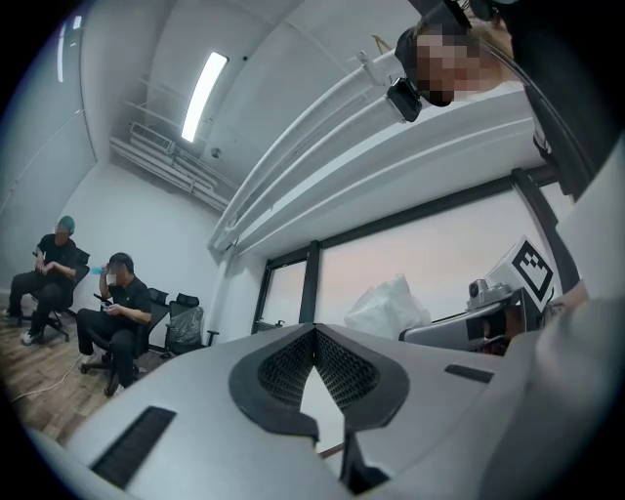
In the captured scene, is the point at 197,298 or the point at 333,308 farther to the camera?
the point at 197,298

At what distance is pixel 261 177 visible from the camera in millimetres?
1064

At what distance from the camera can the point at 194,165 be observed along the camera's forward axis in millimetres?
2042

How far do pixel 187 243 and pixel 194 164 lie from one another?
1.454 meters

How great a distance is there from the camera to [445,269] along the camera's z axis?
2.192 feet

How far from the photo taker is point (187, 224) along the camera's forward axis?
2211 millimetres

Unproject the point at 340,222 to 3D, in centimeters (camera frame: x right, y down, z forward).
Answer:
(22.1, -22.4, 115.7)

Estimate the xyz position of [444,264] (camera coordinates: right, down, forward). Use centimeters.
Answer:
(76.0, 8.1, 68.0)

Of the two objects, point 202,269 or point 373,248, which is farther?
point 202,269

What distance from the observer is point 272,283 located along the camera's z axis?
6.159ft

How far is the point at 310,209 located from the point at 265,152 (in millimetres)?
1566

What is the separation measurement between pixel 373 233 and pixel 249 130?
2.247 m

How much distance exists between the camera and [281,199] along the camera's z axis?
1.467 m

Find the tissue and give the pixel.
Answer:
(389, 306)

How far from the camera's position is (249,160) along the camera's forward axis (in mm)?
2167

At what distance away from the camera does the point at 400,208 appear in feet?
3.031

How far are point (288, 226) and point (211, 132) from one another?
211.7cm

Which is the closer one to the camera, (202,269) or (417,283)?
(417,283)
